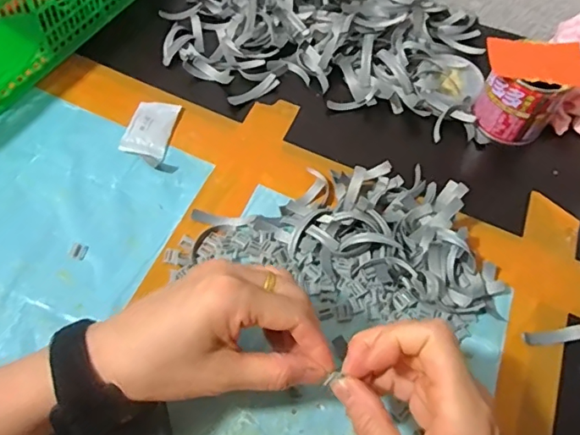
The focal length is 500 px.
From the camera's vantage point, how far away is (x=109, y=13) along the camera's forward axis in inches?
21.39

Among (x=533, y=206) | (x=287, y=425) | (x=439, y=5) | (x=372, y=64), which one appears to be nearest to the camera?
(x=287, y=425)

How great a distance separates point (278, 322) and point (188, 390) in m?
0.059

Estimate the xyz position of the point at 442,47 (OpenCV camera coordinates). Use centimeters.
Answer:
(15.6, -17.5, 52.0)

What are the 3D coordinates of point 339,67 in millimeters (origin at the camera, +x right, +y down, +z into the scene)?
(49, -152, 508)

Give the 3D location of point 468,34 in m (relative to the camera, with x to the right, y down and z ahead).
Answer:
(0.198, -0.203, 0.561)

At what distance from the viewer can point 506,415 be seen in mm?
358

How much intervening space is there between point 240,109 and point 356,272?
0.201 m

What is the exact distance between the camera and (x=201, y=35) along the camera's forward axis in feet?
1.760

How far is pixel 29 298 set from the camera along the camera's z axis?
0.368 meters

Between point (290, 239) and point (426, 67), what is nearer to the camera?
point (290, 239)

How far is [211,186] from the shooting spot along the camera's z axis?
0.436 meters

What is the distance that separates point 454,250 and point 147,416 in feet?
0.809

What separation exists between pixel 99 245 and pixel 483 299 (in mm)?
301

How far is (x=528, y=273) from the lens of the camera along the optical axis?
411 mm

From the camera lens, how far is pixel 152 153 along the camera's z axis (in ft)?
1.446

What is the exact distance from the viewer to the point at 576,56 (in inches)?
17.34

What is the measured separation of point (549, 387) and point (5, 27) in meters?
0.523

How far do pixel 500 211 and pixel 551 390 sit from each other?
208mm

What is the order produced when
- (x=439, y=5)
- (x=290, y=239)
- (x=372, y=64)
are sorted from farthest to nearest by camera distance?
1. (x=439, y=5)
2. (x=372, y=64)
3. (x=290, y=239)

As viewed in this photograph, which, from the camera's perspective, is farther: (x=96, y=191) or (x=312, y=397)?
(x=96, y=191)

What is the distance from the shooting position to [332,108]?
0.493m
